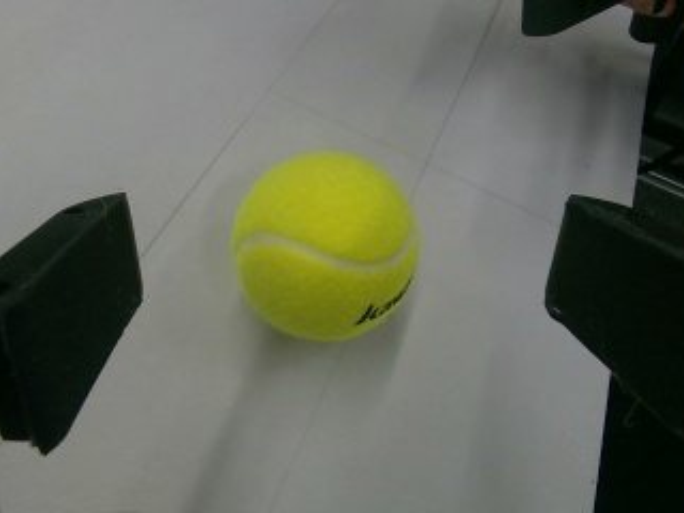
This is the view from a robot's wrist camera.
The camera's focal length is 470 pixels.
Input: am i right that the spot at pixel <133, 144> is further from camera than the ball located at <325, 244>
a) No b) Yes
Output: b
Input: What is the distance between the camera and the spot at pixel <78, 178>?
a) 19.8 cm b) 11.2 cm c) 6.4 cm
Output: a
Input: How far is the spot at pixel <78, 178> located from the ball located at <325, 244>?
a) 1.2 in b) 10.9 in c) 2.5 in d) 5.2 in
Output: d
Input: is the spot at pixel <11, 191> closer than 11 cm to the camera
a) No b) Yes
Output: a
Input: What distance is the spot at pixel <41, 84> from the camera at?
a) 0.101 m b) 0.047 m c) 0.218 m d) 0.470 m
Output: c
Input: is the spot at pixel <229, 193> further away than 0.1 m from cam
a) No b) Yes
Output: b
